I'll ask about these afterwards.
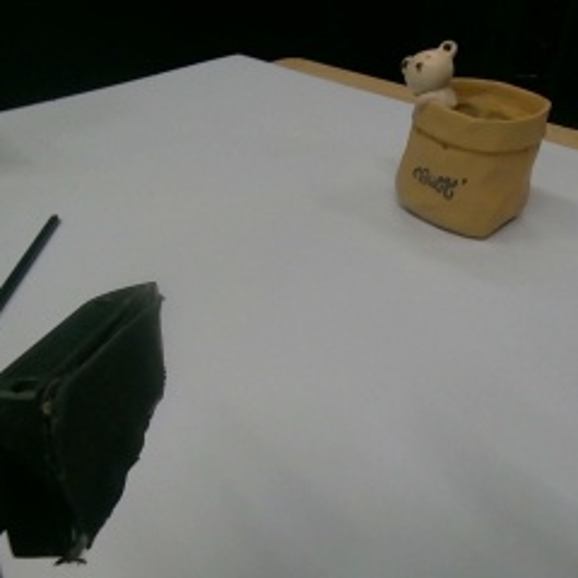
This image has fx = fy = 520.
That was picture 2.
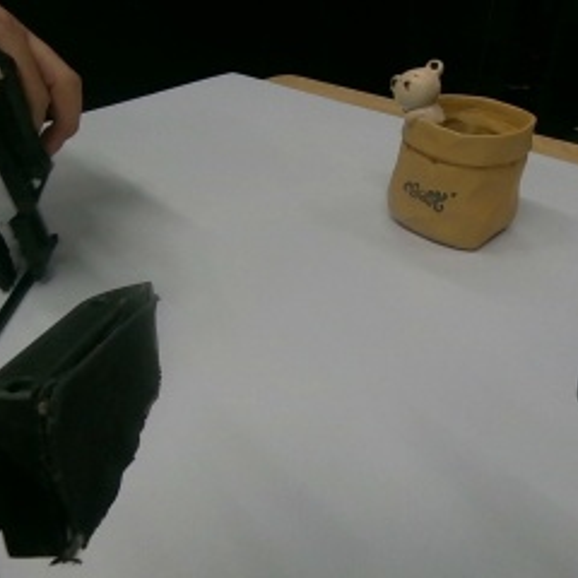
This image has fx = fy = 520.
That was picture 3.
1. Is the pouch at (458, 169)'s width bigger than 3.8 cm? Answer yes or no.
yes
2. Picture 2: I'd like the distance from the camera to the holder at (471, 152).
about 29.5 cm
